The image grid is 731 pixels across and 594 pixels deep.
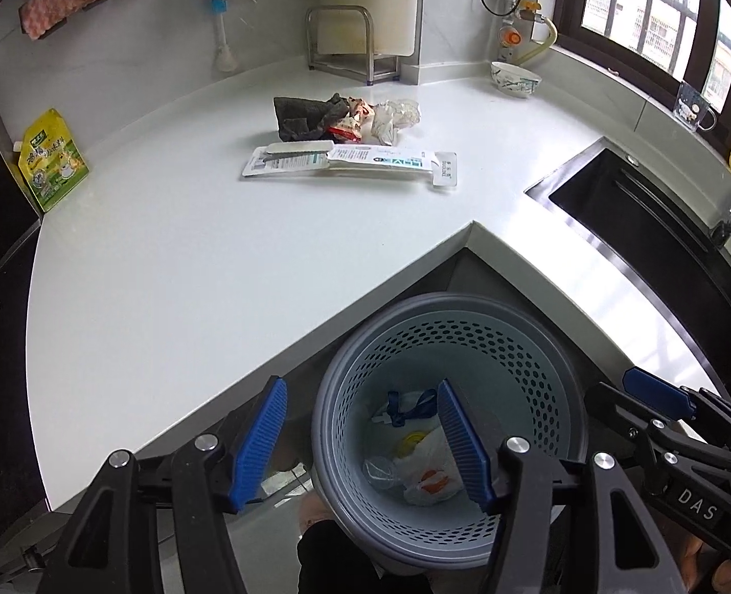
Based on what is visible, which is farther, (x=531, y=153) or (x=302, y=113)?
(x=531, y=153)

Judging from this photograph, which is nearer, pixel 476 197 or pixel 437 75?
pixel 476 197

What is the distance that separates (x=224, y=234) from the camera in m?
0.27

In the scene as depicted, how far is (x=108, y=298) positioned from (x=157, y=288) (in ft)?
0.22

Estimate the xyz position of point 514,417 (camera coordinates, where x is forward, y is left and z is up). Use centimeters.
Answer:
(35.5, -19.6, -15.7)

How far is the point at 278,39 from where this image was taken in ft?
1.62

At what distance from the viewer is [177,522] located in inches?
1.74

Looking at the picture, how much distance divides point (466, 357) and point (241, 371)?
0.29 m

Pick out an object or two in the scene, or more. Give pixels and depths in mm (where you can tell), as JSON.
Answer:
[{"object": "perforated pale-blue trash basket", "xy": [542, 369], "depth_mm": 298}, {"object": "dark cloth", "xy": [301, 116], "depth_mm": 324}, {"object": "black sink", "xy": [659, 231]}, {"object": "green-yellow pouch", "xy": [53, 160]}, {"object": "metal rack", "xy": [347, 42], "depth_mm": 466}, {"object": "bowl", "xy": [515, 78], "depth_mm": 472}]

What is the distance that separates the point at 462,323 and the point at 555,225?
0.495 ft

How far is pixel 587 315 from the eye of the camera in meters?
0.22

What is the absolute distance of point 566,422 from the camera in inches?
10.03

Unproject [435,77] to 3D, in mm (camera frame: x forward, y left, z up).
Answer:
(519, -144, 453)

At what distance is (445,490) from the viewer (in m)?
0.37

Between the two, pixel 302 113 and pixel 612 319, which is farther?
pixel 302 113

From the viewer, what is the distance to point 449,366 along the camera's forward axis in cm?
41.7

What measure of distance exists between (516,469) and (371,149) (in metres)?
0.33

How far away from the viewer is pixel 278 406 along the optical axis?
0.357 feet
